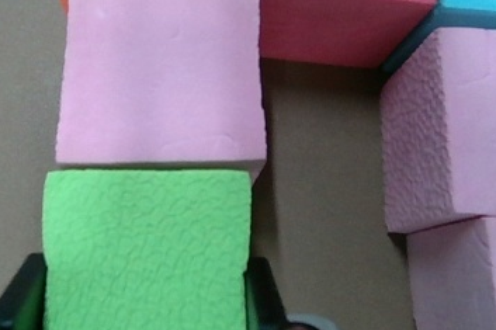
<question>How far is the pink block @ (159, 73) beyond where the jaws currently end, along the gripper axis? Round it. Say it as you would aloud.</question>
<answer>one centimetre</answer>
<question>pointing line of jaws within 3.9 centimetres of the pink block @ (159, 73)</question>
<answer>no</answer>
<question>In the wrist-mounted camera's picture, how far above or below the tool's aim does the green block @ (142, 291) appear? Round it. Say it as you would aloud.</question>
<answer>one centimetre up</answer>
